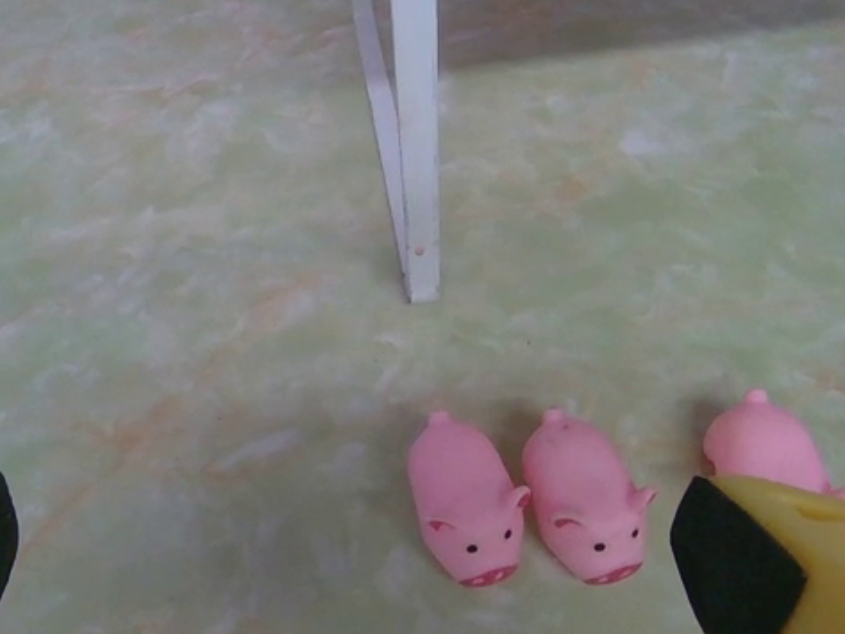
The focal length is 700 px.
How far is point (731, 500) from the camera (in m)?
0.082
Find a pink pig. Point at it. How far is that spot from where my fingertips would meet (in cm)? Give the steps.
Where the fingertips would meet: pixel (345, 465), depth ≈ 9.5 cm
Pink pig: pixel (590, 506), depth ≈ 19.9 cm
Forward = object depth − fingertip depth = 19.9 − 9.5 = 10.4 cm
Right of the fingertips ≈ 7.1 cm
Down from the fingertips ≈ 4.4 cm
Total distance = √(forward² + right² + down²) = √(10.4² + 7.1² + 4.4²) = 13.3 cm
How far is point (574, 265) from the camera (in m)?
0.283
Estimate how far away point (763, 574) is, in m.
0.076
